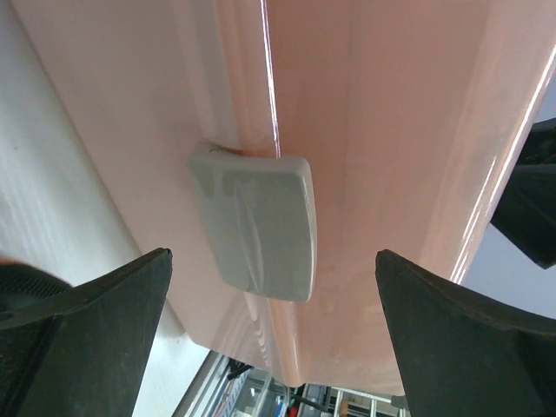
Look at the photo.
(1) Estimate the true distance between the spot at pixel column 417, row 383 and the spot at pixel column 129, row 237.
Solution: 8.1 inches
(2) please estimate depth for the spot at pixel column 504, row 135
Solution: 5.4 inches
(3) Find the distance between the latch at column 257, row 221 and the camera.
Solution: 6.1 inches
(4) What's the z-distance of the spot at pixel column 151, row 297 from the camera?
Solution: 5.0 inches
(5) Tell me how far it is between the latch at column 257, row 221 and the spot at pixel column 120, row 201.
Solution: 4.0 inches
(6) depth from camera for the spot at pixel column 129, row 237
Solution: 9.4 inches
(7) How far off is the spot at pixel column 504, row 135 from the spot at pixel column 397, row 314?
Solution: 3.4 inches
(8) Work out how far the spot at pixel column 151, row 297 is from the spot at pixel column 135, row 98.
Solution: 3.4 inches
